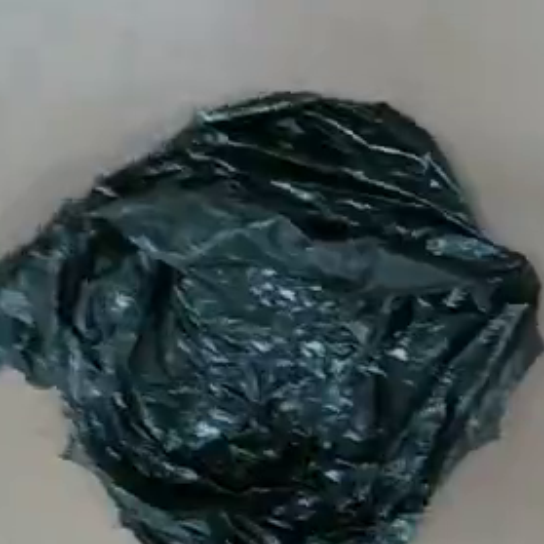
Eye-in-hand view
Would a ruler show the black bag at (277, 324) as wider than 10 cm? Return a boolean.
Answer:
true
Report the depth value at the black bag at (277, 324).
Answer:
Its depth is about 56.2 cm.
